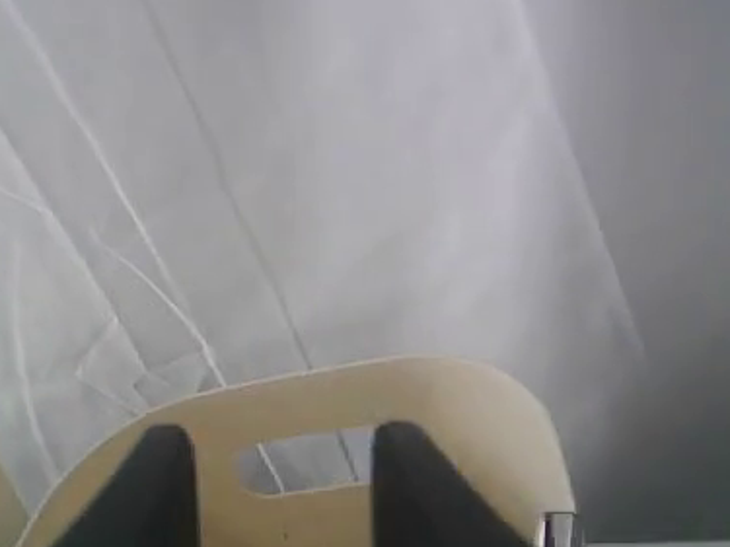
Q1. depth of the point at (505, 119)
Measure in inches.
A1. About 15.5 inches

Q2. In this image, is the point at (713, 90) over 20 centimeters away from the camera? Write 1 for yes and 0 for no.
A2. 1

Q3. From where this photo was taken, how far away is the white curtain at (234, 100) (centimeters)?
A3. About 42.7 centimeters

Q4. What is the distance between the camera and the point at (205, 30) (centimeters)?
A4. About 41.2 centimeters

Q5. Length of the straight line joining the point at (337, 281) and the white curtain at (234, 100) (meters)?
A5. About 0.103 meters

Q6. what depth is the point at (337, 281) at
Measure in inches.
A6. About 18.5 inches

